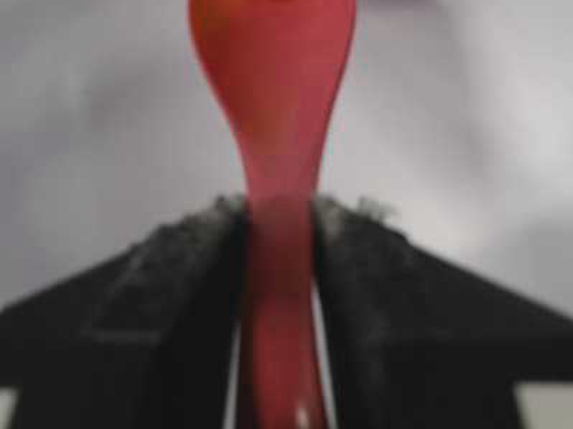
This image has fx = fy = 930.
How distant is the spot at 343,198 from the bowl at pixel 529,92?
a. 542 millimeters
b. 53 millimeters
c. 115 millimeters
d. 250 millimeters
b.
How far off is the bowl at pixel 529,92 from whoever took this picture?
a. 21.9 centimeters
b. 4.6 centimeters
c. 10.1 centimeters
a.
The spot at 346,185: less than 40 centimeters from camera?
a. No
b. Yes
b.
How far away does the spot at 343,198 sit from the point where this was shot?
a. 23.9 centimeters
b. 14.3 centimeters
a.
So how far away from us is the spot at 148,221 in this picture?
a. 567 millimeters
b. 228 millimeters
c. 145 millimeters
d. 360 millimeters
b.
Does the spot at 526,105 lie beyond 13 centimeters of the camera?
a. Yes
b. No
a.
